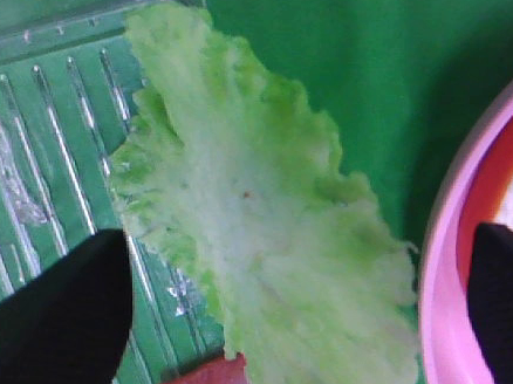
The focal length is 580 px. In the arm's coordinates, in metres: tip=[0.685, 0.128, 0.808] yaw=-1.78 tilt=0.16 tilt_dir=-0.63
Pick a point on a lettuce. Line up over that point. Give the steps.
Lettuce: at (228, 183)
Where the gripper would land: (295, 252)
Offset right in the picture ≈ -0.015 m
Offset up in the picture ≈ 0.010 m
Picture right, in the arm's axes = (cos(yaw), sin(yaw)) = (cos(-1.78), sin(-1.78)) = (-0.208, -0.978)
Picture up, in the arm's axes = (-sin(yaw), cos(yaw)) = (0.978, -0.208)
Move = offset right * picture right + offset up * picture up = -0.015 * (-0.208, -0.978) + 0.010 * (0.978, -0.208) = (0.013, 0.013) m
Target = tip + move = (0.685, 0.128) + (0.013, 0.013) = (0.698, 0.141) m
Length of the move = sqrt(0.013^2 + 0.013^2) = 0.018 m
Already lined up (within 0.02 m)? 0.018 < 0.02, so yes
